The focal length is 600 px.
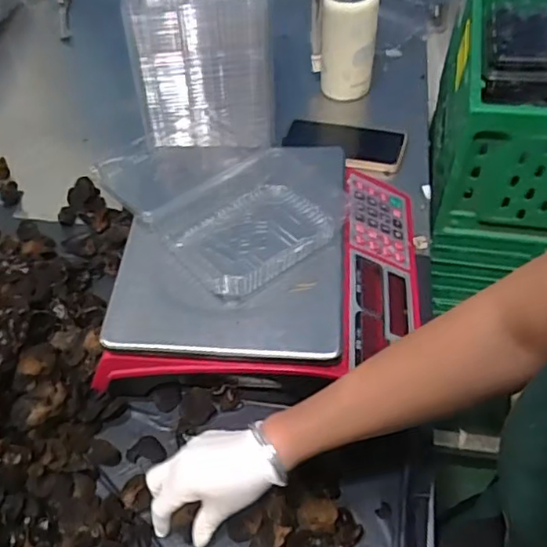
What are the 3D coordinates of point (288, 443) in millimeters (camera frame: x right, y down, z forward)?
(12, 137, 461)

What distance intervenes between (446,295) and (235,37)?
0.481 meters

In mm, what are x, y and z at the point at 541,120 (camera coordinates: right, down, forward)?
(291, -159, 722)

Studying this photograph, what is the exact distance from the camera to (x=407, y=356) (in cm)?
45.4

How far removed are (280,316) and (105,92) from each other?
676mm

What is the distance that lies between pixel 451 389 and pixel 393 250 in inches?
10.74

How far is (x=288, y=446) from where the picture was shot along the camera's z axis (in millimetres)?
460

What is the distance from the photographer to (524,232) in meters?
0.830

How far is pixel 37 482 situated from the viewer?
0.523m

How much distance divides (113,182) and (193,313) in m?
0.208

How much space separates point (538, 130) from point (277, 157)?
29.6 centimetres

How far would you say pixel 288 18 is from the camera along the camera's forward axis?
115.7cm

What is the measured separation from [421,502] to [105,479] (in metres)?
0.301

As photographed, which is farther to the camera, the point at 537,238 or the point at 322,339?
the point at 537,238

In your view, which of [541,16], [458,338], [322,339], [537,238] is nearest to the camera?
[458,338]

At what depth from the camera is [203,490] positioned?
46.1cm

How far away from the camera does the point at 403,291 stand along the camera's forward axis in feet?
2.147

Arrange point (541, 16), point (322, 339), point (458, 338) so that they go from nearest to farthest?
1. point (458, 338)
2. point (322, 339)
3. point (541, 16)

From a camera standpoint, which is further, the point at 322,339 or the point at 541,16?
the point at 541,16

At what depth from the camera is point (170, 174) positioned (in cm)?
68.1

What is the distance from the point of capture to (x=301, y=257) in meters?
0.597

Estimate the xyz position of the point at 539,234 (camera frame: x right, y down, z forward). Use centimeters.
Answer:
(34.4, -4.2, 83.1)
